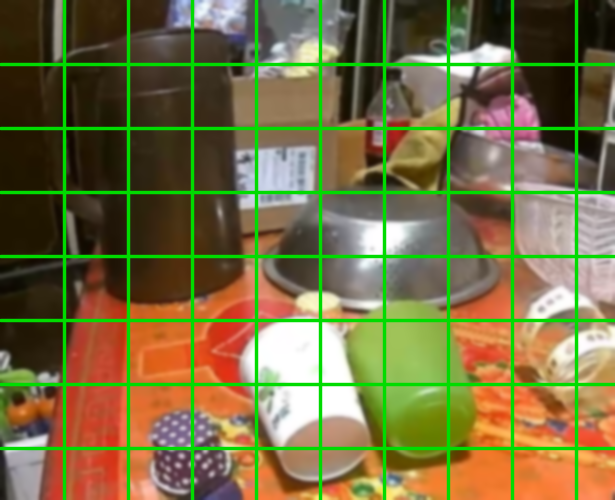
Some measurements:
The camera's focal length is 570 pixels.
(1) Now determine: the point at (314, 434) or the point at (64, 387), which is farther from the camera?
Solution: The point at (64, 387)
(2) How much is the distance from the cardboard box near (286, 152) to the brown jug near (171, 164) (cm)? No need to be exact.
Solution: 21 cm
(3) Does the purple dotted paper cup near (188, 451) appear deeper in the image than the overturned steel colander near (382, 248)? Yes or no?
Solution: No
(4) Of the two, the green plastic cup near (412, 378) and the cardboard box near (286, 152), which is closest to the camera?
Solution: The green plastic cup
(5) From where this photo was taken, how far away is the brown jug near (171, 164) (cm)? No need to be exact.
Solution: 54 cm
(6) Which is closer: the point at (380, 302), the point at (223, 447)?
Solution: The point at (223, 447)
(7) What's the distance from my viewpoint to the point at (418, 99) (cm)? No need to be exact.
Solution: 81 cm
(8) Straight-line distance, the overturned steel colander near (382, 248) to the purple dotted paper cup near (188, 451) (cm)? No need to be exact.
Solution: 30 cm
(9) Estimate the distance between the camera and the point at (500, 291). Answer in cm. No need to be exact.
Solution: 57 cm
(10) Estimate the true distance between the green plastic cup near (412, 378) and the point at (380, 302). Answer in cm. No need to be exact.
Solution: 21 cm
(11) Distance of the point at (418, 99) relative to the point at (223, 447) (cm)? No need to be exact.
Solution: 63 cm
